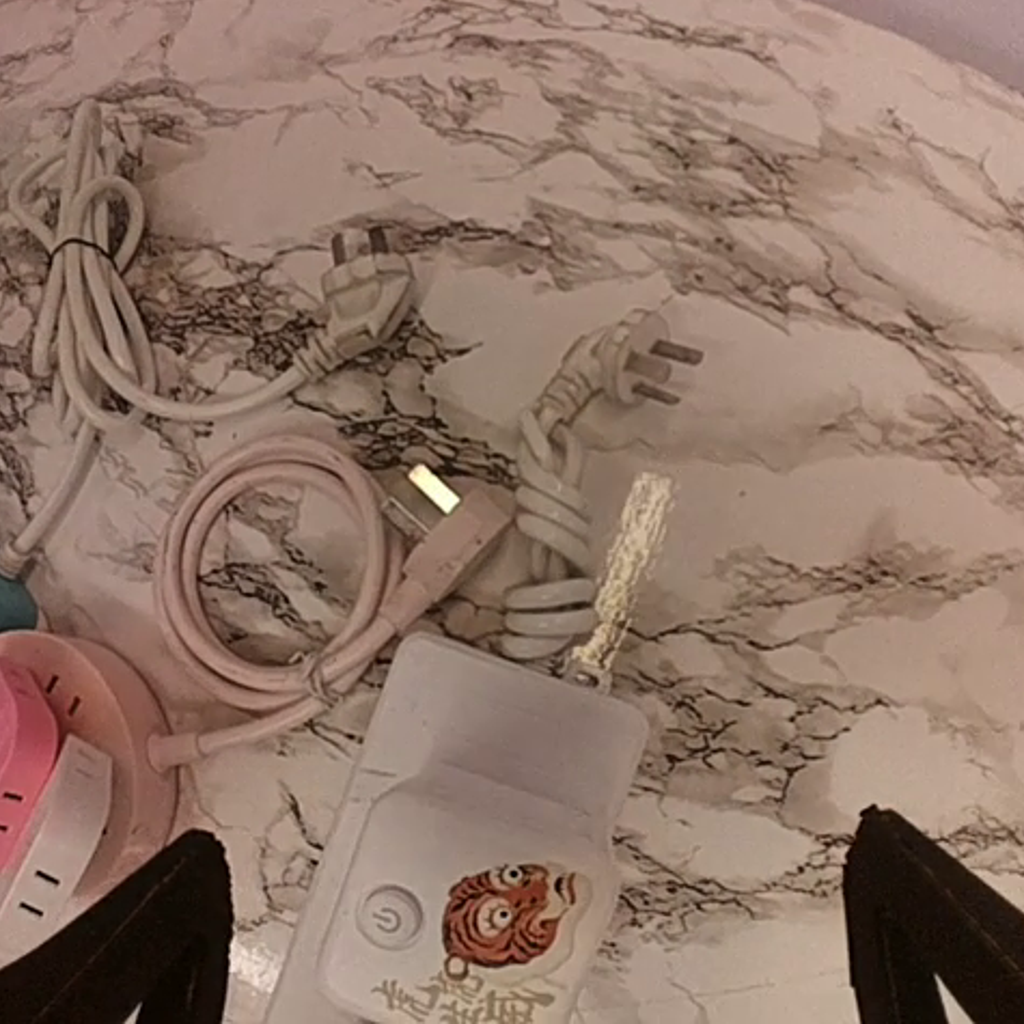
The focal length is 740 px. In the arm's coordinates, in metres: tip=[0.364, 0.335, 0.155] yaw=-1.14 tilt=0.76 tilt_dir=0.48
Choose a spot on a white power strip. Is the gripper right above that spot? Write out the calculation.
White power strip: at (468, 878)
Spot straight below the gripper: (542, 827)
Gap right in the image ≈ -0.015 m
Gap up in the image ≈ -0.011 m
Image right, in the arm's axes = (cos(yaw), sin(yaw)) = (cos(-1.14), sin(-1.14)) = (0.418, -0.909)
Image up, in the arm's axes = (-sin(yaw), cos(yaw)) = (0.909, 0.418)
Move = gap right × image right + gap up × image up = -0.015 × (0.418, -0.909) + (-0.011) × (0.909, 0.418) = (-0.016, 0.009) m
Target = tip + move = (0.364, 0.335) + (-0.016, 0.009) = (0.348, 0.344) m
Distance to move = √((-0.016)² + 0.009²) = 0.018 m
Lined up (within 0.02 m)? 0.018 < 0.02, so yes
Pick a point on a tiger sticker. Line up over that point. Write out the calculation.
Tiger sticker: at (512, 917)
Spot straight below the gripper: (542, 827)
Gap right in the image ≈ -0.007 m
Gap up in the image ≈ -0.019 m
Image right, in the arm's axes = (cos(yaw), sin(yaw)) = (cos(-1.14), sin(-1.14)) = (0.418, -0.909)
Image up, in the arm's axes = (-sin(yaw), cos(yaw)) = (0.909, 0.418)
Move = gap right × image right + gap up × image up = -0.007 × (0.418, -0.909) + (-0.019) × (0.909, 0.418) = (-0.020, -0.002) m
Target = tip + move = (0.364, 0.335) + (-0.020, -0.002) = (0.344, 0.333) m
Distance to move = √((-0.020)² + (-0.002)²) = 0.02010 m
Lined up before the move (within 0.02 m)? 0.02010 ≥ 0.02, so no
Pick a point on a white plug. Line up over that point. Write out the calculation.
White plug: at (29, 904)
Spot straight below the gripper: (542, 827)
Gap right in the image ≈ -0.142 m
Gap up in the image ≈ -0.037 m
Image right, in the arm's axes = (cos(yaw), sin(yaw)) = (cos(-1.14), sin(-1.14)) = (0.418, -0.909)
Image up, in the arm's axes = (-sin(yaw), cos(yaw)) = (0.909, 0.418)
Move = gap right × image right + gap up × image up = -0.142 × (0.418, -0.909) + (-0.037) × (0.909, 0.418) = (-0.093, 0.114) m
Target = tip + move = (0.364, 0.335) + (-0.093, 0.114) = (0.271, 0.449) m
Distance to move = √((-0.093)² + 0.114²) = 0.147 m
Lined up before the move (within 0.02 m)? 0.147 ≥ 0.02, so no
